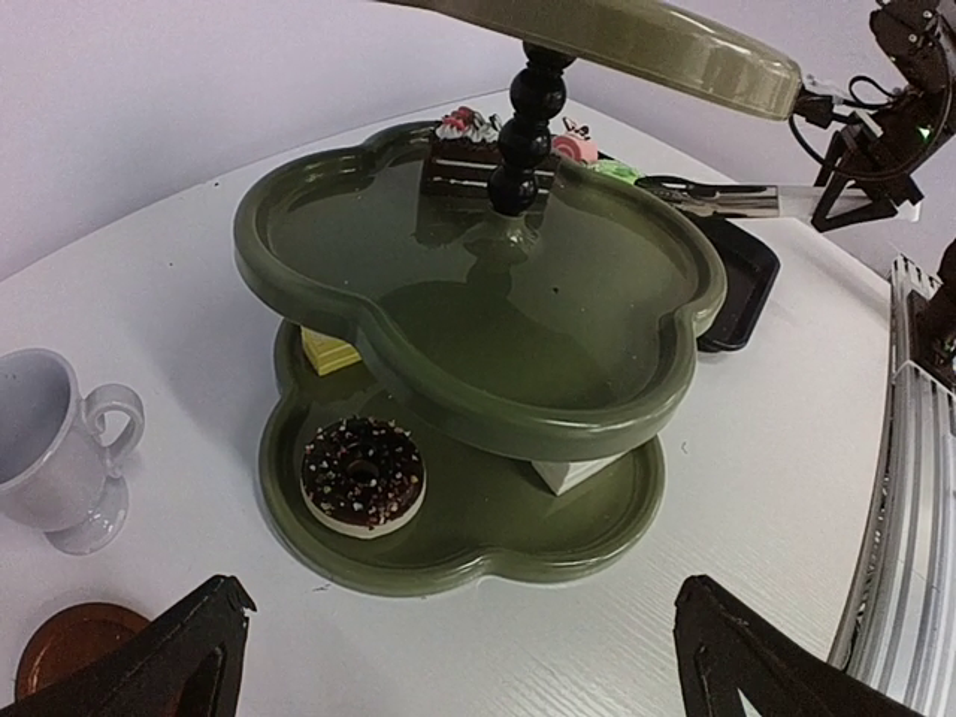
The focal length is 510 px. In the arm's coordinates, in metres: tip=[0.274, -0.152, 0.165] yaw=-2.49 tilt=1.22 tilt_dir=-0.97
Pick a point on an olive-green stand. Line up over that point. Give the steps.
Olive-green stand: pixel (448, 299)
Spot straight below the gripper: (422, 694)
Offset right in the picture ≈ -0.003 m
Offset up in the picture ≈ 0.127 m
Picture right, in the arm's axes = (cos(yaw), sin(yaw)) = (cos(-2.49), sin(-2.49)) = (-0.795, -0.606)
Picture up, in the arm's axes = (-sin(yaw), cos(yaw)) = (0.606, -0.795)
Move = offset right × picture right + offset up × picture up = -0.003 × (-0.795, -0.606) + 0.127 × (0.606, -0.795) = (0.079, -0.099) m
New position = tip + move = (0.274, -0.152) + (0.079, -0.099) = (0.353, -0.251) m
Length of the move = √(0.079² + (-0.099)²) = 0.127 m
Lined up to begin with (within 0.02 m)? 0.127 ≥ 0.02, so no
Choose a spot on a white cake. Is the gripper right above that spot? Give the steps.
White cake: pixel (575, 475)
Spot straight below the gripper: (422, 694)
Offset right in the picture ≈ 0.084 m
Offset up in the picture ≈ 0.121 m
Picture right, in the arm's axes = (cos(yaw), sin(yaw)) = (cos(-2.49), sin(-2.49)) = (-0.795, -0.606)
Picture up, in the arm's axes = (-sin(yaw), cos(yaw)) = (0.606, -0.795)
Move = offset right × picture right + offset up × picture up = 0.084 × (-0.795, -0.606) + 0.121 × (0.606, -0.795) = (0.007, -0.147) m
New position = tip + move = (0.274, -0.152) + (0.007, -0.147) = (0.281, -0.299) m
Length of the move = √(0.007² + (-0.147)²) = 0.147 m
Lined up (within 0.02 m)? 0.147 ≥ 0.02, so no
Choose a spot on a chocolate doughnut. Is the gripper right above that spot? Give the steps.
Chocolate doughnut: pixel (362, 475)
Spot straight below the gripper: (422, 694)
Offset right in the picture ≈ -0.037 m
Offset up in the picture ≈ 0.108 m
Picture right, in the arm's axes = (cos(yaw), sin(yaw)) = (cos(-2.49), sin(-2.49)) = (-0.795, -0.606)
Picture up, in the arm's axes = (-sin(yaw), cos(yaw)) = (0.606, -0.795)
Move = offset right × picture right + offset up × picture up = -0.037 × (-0.795, -0.606) + 0.108 × (0.606, -0.795) = (0.095, -0.063) m
New position = tip + move = (0.274, -0.152) + (0.095, -0.063) = (0.369, -0.215) m
Length of the move = √(0.095² + (-0.063)²) = 0.114 m
Lined up (within 0.02 m)? 0.114 ≥ 0.02, so no
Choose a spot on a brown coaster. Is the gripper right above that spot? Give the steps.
Brown coaster: pixel (67, 643)
Spot straight below the gripper: (422, 694)
Offset right in the picture ≈ -0.188 m
Offset up in the picture ≈ -0.011 m (measured parallel to the ground, though from here the point appears above the landing spot)
Picture right, in the arm's axes = (cos(yaw), sin(yaw)) = (cos(-2.49), sin(-2.49)) = (-0.795, -0.606)
Picture up, in the arm's axes = (-sin(yaw), cos(yaw)) = (0.606, -0.795)
Move = offset right × picture right + offset up × picture up = -0.188 × (-0.795, -0.606) + (-0.011) × (0.606, -0.795) = (0.143, 0.123) m
New position = tip + move = (0.274, -0.152) + (0.143, 0.123) = (0.417, -0.029) m
Length of the move = √(0.143² + 0.123²) = 0.189 m
Lined up (within 0.02 m)? 0.189 ≥ 0.02, so no
